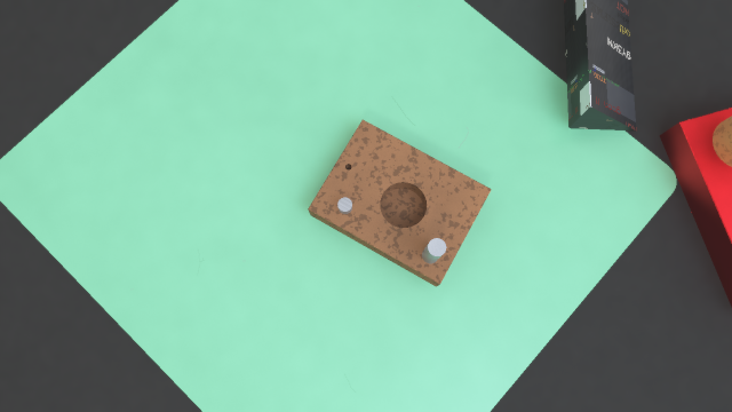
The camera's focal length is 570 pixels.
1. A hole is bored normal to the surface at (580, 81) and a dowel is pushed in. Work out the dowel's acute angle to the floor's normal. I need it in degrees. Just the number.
90
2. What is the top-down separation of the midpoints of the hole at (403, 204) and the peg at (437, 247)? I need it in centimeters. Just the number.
3.7
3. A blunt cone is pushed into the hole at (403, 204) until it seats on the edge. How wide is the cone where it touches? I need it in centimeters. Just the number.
3.1
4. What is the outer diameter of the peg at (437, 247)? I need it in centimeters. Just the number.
1.1
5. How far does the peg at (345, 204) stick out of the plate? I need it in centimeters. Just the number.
0.7
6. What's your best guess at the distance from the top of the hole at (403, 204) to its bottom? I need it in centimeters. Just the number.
1.6
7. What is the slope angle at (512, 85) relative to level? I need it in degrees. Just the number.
0
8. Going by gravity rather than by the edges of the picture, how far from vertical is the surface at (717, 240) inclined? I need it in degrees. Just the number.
0
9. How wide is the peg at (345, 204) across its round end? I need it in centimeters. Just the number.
0.9
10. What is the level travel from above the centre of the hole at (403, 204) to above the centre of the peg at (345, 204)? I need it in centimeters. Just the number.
3.8
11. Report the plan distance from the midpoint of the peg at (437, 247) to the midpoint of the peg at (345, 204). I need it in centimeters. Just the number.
6.3
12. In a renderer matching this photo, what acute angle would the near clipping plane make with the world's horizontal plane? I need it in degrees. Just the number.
13
